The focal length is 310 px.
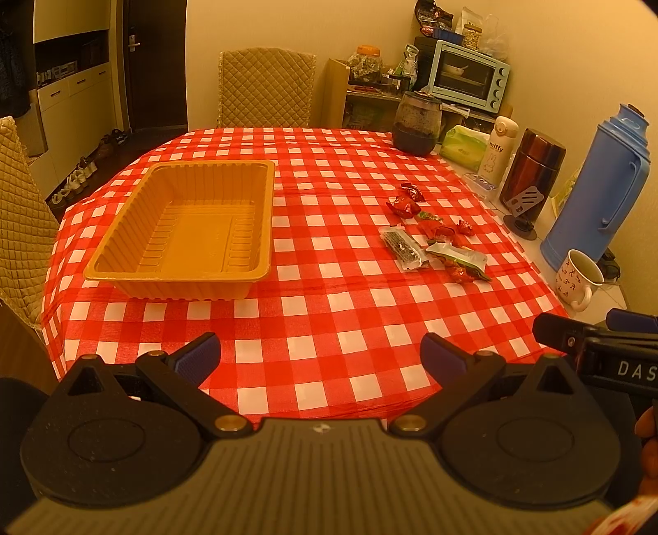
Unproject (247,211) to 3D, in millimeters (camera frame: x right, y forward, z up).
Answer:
(-117, 480, 77)

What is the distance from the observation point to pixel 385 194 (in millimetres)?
572

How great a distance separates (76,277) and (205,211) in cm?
23.4

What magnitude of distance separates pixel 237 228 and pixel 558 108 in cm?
138.8

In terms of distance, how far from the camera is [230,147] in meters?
0.674

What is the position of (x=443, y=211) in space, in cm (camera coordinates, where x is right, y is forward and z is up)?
(23.8, 55.6, 9.2)

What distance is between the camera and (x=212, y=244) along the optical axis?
1.356 feet

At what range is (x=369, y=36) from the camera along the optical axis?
1262 millimetres

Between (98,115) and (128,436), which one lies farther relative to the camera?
(98,115)

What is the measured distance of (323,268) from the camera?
404 mm

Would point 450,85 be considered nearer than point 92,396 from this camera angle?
No

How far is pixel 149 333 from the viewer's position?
29.6 cm

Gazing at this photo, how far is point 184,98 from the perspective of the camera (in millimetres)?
2617

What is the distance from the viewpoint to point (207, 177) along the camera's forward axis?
0.473 meters

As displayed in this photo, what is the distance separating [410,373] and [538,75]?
1505 millimetres

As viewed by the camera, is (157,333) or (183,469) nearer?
(183,469)

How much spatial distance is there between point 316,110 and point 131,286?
1458 millimetres

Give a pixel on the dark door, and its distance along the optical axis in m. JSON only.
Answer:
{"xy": [154, 62], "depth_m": 2.308}
